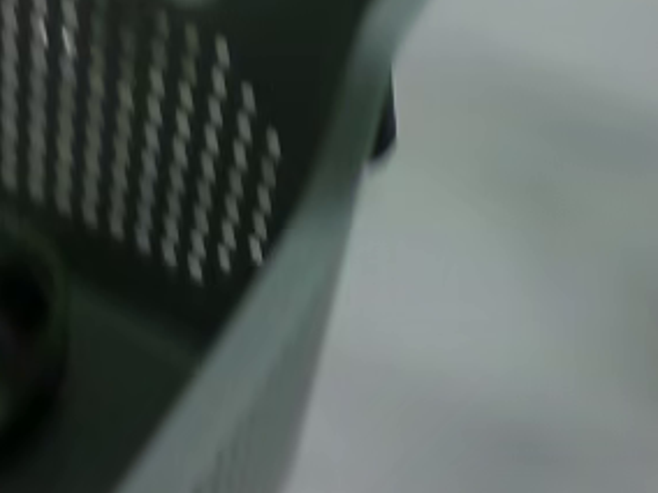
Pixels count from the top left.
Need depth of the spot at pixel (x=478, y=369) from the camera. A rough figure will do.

about 48 centimetres

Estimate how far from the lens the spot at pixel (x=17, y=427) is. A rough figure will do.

about 42 centimetres

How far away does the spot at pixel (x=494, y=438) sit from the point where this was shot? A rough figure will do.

about 46 centimetres

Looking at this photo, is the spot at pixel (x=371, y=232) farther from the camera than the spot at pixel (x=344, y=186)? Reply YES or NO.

YES

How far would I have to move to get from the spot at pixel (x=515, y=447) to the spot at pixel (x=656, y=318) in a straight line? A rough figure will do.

about 9 centimetres

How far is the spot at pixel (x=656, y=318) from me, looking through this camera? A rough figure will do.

about 51 centimetres

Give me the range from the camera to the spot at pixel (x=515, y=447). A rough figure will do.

about 46 centimetres

